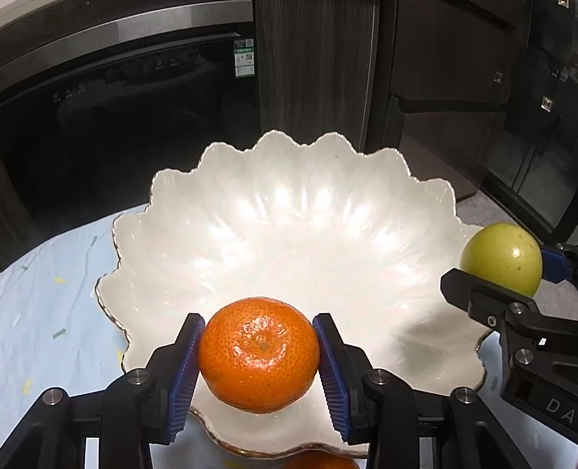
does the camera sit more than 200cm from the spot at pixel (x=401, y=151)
No.

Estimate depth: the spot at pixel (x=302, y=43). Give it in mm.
572mm.

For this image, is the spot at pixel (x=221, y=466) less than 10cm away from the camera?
No.

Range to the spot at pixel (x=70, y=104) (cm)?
42.2cm.

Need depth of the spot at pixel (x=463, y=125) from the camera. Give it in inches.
32.5in.

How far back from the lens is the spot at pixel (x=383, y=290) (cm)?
23.8cm.

